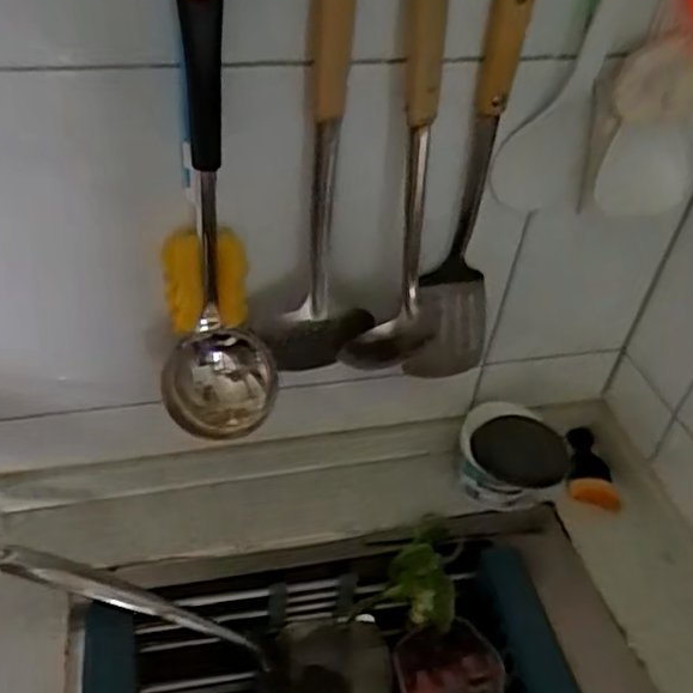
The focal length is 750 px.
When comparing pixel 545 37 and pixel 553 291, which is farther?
pixel 553 291

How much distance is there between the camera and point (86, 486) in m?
0.68

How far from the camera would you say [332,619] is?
710 millimetres

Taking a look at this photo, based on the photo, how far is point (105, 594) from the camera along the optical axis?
0.61 metres

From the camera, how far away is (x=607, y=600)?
0.69m

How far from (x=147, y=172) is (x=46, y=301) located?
0.15 metres

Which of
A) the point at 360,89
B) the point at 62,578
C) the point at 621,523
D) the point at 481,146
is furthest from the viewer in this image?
the point at 621,523

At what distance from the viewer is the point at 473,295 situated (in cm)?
65.3

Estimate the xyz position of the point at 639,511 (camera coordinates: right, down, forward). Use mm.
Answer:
(283, 158, 757)

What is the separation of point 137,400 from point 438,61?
1.217 ft

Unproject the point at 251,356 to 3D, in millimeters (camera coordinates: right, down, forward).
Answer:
(-70, 7, 550)

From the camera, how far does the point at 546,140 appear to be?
1.826 feet

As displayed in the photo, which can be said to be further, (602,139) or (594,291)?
(594,291)

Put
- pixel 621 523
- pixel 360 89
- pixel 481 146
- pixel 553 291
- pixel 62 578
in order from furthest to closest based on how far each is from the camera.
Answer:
pixel 621 523 → pixel 553 291 → pixel 62 578 → pixel 481 146 → pixel 360 89

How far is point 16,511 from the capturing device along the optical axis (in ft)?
2.20

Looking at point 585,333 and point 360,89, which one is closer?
point 360,89

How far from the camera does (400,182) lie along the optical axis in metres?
0.54

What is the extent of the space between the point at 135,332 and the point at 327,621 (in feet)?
1.07

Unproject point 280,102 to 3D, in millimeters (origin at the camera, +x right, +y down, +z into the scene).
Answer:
(-49, -181, 539)

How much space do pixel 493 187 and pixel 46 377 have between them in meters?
0.40

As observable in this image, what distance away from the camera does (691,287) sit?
0.67 metres

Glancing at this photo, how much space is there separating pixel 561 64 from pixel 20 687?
61.5 centimetres

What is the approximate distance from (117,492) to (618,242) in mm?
491
